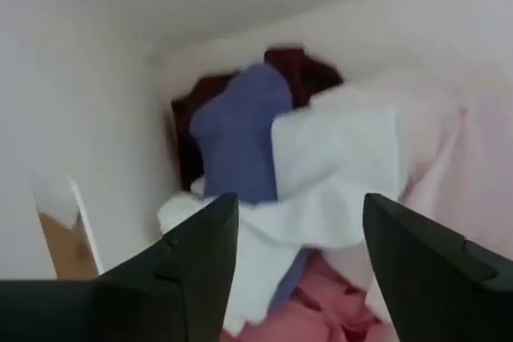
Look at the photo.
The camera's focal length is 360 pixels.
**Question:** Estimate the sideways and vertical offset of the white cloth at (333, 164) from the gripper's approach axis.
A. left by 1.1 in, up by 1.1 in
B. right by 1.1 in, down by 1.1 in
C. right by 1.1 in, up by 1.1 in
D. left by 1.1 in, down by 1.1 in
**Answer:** B

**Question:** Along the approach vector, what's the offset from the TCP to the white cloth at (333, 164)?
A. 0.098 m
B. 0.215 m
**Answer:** A

